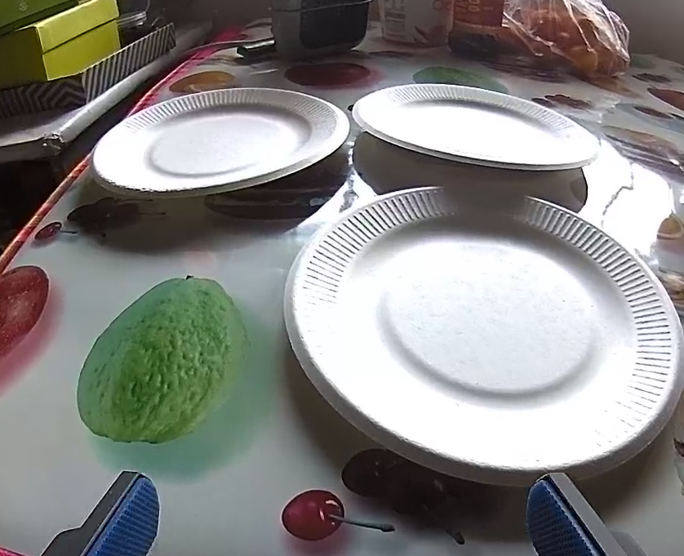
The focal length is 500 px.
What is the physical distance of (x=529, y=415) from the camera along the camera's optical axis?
170 millimetres

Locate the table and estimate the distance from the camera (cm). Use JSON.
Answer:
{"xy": [211, 496], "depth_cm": 15.1}

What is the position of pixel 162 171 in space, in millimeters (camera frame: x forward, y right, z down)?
(307, -115, -71)

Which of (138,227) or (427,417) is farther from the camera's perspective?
(138,227)

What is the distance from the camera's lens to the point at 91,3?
0.481 metres

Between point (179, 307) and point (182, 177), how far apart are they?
0.110 meters

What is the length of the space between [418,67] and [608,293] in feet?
1.180

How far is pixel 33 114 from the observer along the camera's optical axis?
470 millimetres

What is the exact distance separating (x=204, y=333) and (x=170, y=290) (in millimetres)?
36

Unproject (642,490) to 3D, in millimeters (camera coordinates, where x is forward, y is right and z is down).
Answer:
(144, 108, 72)

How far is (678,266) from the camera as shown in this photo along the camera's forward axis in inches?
9.59

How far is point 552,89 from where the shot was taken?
46.7 cm

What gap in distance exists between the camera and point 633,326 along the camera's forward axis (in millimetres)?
198

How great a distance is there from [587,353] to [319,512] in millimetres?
128

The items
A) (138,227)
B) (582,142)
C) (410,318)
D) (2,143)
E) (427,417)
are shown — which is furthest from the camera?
(2,143)

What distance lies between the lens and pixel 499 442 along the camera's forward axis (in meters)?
0.156

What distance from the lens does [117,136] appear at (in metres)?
0.331

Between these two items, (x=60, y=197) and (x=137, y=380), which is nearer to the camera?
(x=137, y=380)
